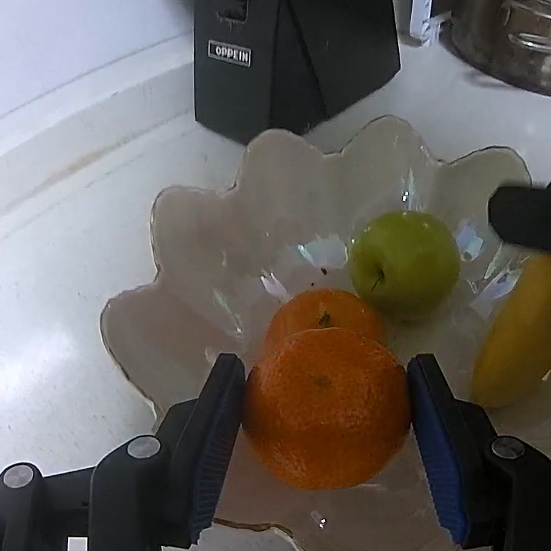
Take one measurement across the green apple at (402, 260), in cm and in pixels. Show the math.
Real span ~ 4.8 cm
Edge pixels: (363, 226), (446, 298)
Apparent span = sqrt((446 - 363)**2 + (298 - 226)**2) = 110 px
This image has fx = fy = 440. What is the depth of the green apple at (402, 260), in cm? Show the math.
Depth = focal length * real span / apparent span = 440 * 4.8 / 110 = 19.2 cm
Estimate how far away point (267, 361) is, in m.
0.110
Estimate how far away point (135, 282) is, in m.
0.223
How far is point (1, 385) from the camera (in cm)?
17.5
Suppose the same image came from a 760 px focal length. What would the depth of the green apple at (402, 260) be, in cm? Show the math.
Depth = focal length * real span / apparent span = 760 * 4.8 / 110 = 33.2 cm
